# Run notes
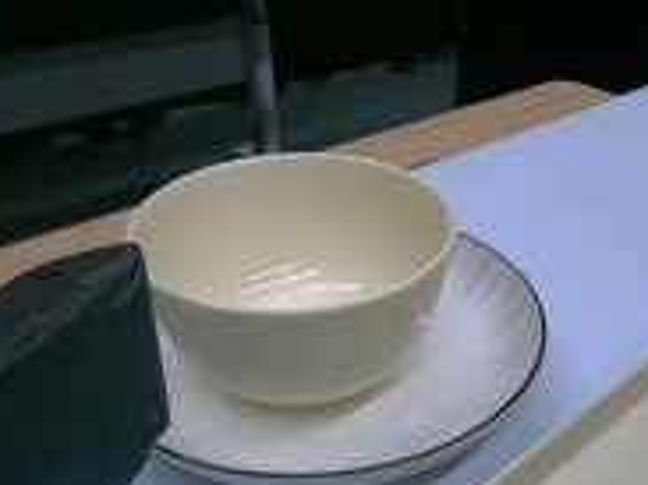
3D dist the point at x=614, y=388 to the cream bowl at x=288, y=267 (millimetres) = 156
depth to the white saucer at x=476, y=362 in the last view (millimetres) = 319
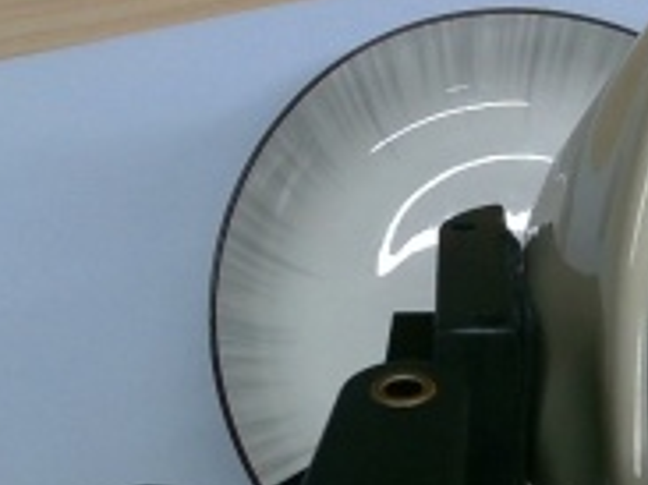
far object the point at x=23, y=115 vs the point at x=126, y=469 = point at x=23, y=115
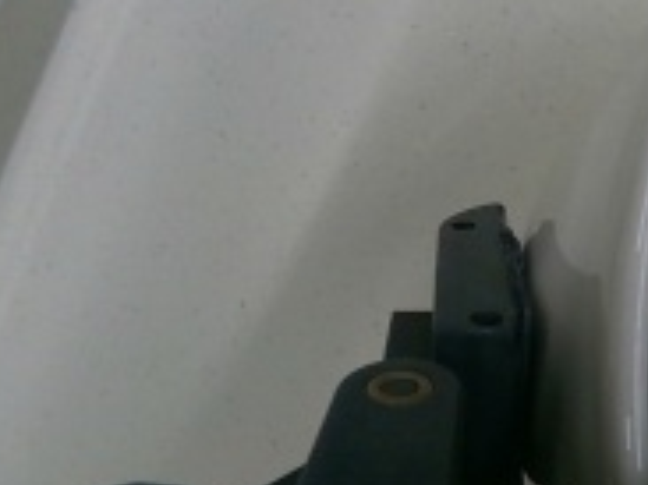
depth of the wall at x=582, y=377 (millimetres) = 74
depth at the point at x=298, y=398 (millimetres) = 151
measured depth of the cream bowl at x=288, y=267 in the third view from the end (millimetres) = 362
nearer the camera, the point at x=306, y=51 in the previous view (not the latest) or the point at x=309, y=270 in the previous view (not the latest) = point at x=309, y=270 in the previous view (not the latest)
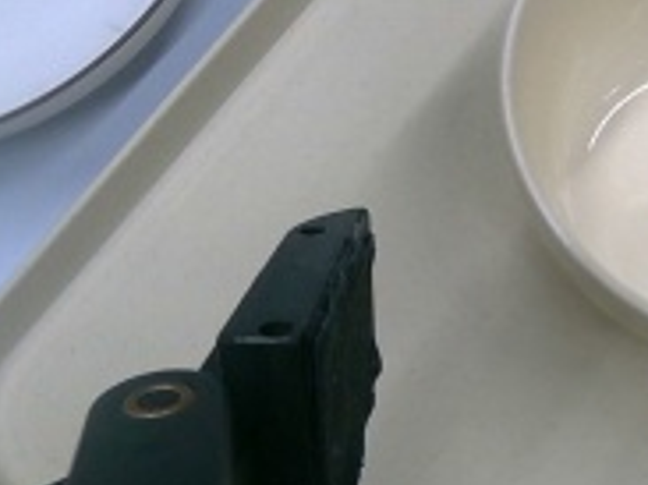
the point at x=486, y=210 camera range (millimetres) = 222
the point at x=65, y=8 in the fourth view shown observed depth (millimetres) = 262
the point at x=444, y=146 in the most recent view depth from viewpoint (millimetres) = 231
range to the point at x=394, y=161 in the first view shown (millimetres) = 575
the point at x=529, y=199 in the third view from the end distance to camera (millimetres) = 239
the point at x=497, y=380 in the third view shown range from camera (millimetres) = 80
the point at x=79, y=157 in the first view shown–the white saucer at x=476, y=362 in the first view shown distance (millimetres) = 1887
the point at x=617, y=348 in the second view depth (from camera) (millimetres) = 69
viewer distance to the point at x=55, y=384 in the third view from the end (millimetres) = 224
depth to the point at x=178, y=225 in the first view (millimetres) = 330
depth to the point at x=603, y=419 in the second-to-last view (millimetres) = 69
